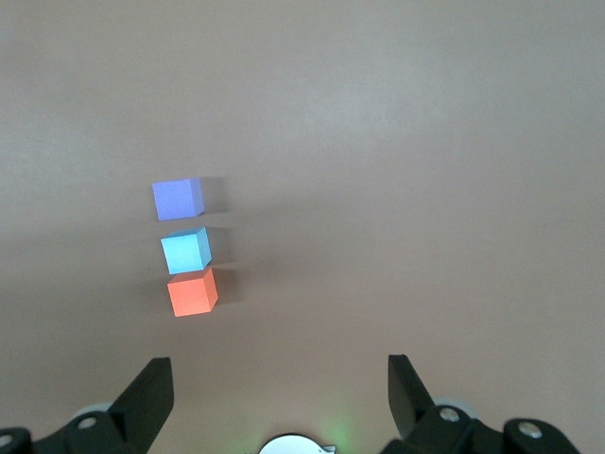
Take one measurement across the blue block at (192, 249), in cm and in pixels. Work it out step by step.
Physical size ≈ 7.4 cm
Edge pixels: (165, 255), (209, 246)
Size in pixels = √((209 - 165)² + (255 - 246)²) = 45 px
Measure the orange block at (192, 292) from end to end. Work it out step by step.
Physical size ≈ 7.7 cm
Edge pixels: (170, 297), (216, 288)
Size in pixels = √((216 - 170)² + (297 - 288)²) = 47 px
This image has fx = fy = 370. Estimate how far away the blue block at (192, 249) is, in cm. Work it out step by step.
Depth = focal length × physical size / size in pixels = 370 × 7.4 / 45 = 60.8 cm
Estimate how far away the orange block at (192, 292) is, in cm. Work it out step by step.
Depth = focal length × physical size / size in pixels = 370 × 7.7 / 47 = 60.6 cm
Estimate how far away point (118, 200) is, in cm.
63.9
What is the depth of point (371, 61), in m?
0.60
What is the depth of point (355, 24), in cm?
58.4
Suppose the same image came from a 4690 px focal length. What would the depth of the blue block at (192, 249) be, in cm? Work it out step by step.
Depth = focal length × physical size / size in pixels = 4690 × 7.4 / 45 = 771.2 cm
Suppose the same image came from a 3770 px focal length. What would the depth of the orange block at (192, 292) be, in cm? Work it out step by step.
Depth = focal length × physical size / size in pixels = 3770 × 7.7 / 47 = 617.6 cm
